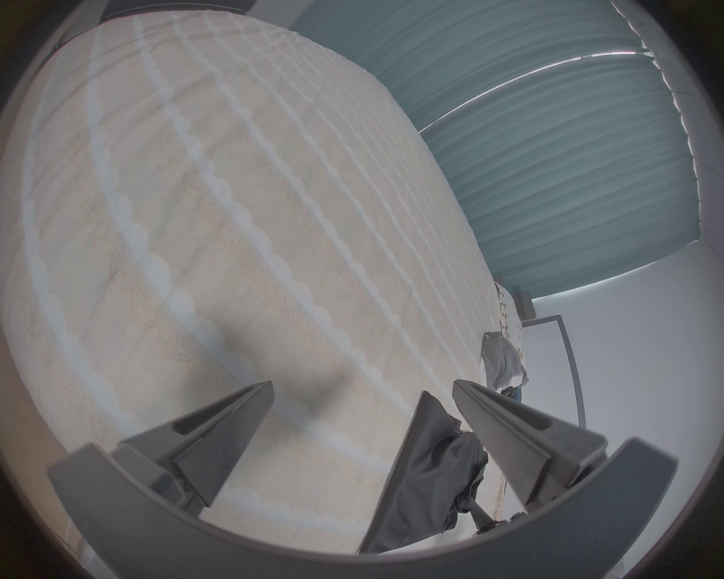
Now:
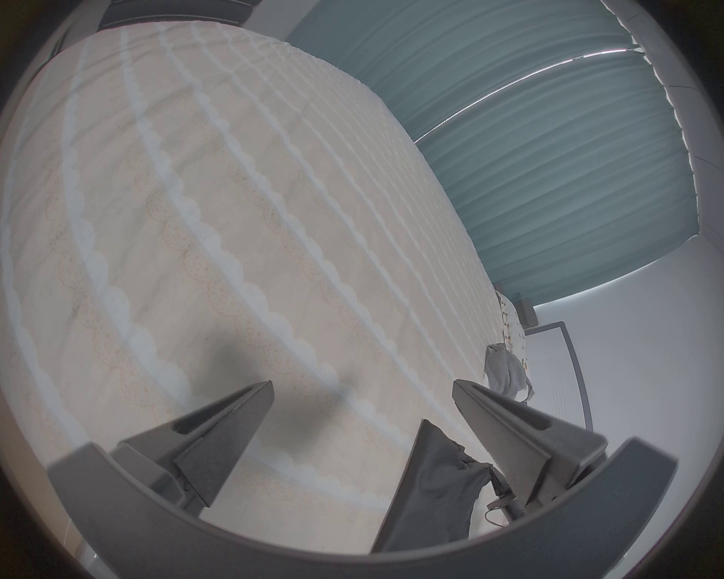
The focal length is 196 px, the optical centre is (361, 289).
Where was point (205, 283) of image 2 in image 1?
[239, 253]
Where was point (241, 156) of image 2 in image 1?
[264, 143]
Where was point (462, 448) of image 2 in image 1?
[458, 422]
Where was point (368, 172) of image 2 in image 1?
[376, 161]
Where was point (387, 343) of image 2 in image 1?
[392, 317]
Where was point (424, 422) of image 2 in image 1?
[424, 393]
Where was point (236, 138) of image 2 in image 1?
[258, 126]
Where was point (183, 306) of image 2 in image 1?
[219, 272]
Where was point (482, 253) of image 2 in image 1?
[482, 244]
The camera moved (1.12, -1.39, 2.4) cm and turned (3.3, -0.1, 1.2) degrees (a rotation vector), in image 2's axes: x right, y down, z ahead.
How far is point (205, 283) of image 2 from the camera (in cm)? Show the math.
Same point in image 1: (239, 253)
Lens distortion: too large to triangulate
Depth by eye ≈ 11.0 cm
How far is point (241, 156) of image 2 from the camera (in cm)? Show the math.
Same point in image 1: (264, 143)
Lens distortion: too large to triangulate
Depth by eye ≈ 15.2 cm
